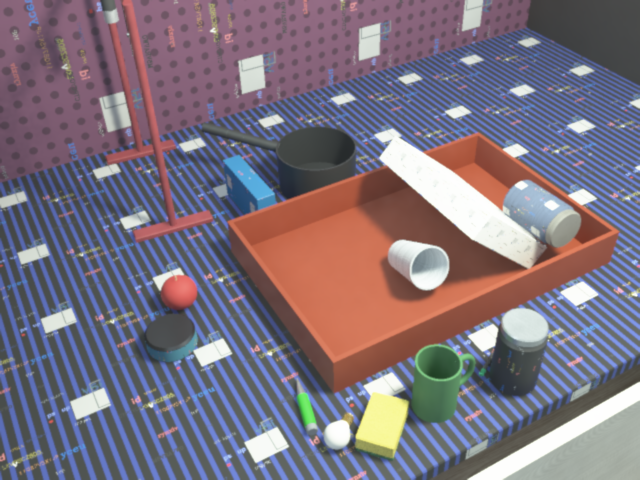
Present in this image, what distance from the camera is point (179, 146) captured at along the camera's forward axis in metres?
1.694

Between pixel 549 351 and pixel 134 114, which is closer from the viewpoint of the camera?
pixel 549 351

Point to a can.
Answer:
(170,337)

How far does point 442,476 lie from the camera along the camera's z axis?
1.902m

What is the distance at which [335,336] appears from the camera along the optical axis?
121.7 centimetres

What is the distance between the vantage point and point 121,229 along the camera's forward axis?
146.0cm

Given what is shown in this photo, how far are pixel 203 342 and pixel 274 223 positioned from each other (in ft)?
0.976

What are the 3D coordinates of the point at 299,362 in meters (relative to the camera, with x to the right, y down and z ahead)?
(-0.034, 0.202, 1.179)

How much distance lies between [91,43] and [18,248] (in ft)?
1.517

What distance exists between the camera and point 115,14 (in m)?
1.326

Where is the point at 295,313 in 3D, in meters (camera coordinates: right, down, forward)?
(-0.040, 0.120, 1.165)

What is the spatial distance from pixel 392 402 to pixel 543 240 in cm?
43.2

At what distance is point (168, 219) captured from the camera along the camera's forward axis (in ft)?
4.712

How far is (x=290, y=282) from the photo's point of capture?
1.322 m

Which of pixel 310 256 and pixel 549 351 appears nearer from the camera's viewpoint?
pixel 549 351

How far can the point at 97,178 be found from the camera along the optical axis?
1.602 metres

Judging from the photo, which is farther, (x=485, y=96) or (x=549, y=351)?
(x=485, y=96)

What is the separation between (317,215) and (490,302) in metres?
0.410
